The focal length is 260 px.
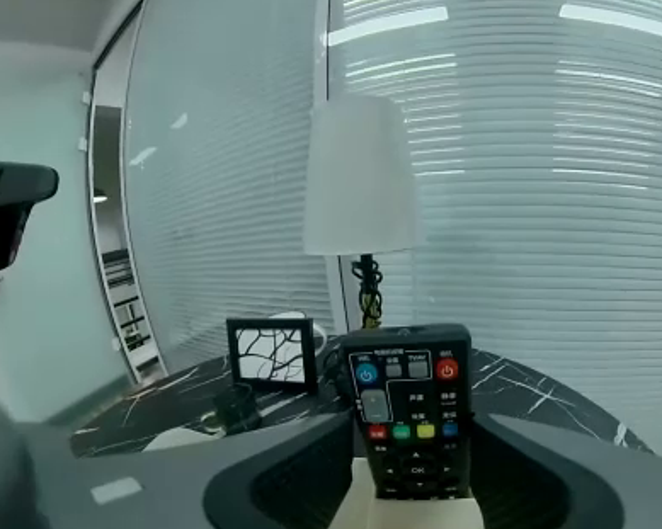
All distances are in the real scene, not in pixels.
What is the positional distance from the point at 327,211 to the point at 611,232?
469 millimetres

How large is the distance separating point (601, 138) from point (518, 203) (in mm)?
196

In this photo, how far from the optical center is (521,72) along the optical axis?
0.31 meters

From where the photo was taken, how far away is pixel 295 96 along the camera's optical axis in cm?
56.0

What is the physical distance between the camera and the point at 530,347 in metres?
0.37

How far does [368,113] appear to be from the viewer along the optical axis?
0.26m

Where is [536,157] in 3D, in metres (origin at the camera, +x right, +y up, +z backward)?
(0.329, 0.196, -0.326)

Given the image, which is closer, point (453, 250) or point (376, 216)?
point (376, 216)

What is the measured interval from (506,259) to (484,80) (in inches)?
12.97

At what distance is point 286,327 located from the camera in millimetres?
395

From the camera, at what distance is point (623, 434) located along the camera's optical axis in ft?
0.41

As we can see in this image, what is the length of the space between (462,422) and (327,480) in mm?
54

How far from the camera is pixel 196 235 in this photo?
83.1 cm

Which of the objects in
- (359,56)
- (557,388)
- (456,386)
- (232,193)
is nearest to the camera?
(456,386)

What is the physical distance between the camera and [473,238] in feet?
1.34

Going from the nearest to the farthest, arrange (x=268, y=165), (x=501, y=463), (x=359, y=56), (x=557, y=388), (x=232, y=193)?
(x=501, y=463) → (x=557, y=388) → (x=359, y=56) → (x=268, y=165) → (x=232, y=193)

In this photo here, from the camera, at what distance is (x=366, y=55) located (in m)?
0.46

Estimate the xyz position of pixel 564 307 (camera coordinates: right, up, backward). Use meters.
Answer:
(0.413, -0.070, -0.331)

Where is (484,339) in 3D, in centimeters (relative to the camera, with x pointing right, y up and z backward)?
(29.2, -14.6, -42.3)

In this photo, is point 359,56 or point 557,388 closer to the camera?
point 557,388

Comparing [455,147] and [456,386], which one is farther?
[455,147]

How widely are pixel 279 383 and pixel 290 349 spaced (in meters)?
0.06

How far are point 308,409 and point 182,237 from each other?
2.531 feet
